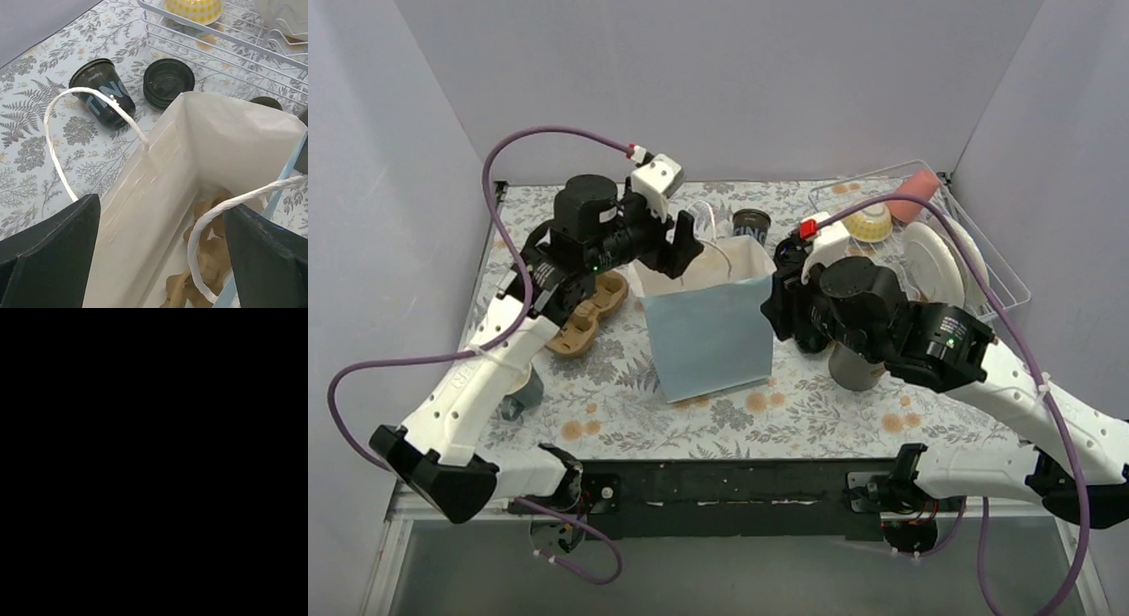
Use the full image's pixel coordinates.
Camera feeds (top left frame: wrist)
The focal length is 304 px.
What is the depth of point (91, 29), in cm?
62.1
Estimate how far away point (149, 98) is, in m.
0.527
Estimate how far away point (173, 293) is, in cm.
39.6
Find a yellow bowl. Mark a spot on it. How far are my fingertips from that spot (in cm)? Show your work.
Where the fingertips would meet: pixel (160, 203), depth ≈ 14.9 cm
Yellow bowl: pixel (194, 0), depth ≈ 56.1 cm
Ahead = object depth - fingertip depth = 56.1 - 14.9 = 41.2 cm
Right of the fingertips ≈ 5.9 cm
Down from the fingertips ≈ -32.8 cm
Distance = sqrt(ahead^2 + right^2 + down^2) = sqrt(41.2^2 + 5.9^2 + (-32.8)^2) = 53.0 cm
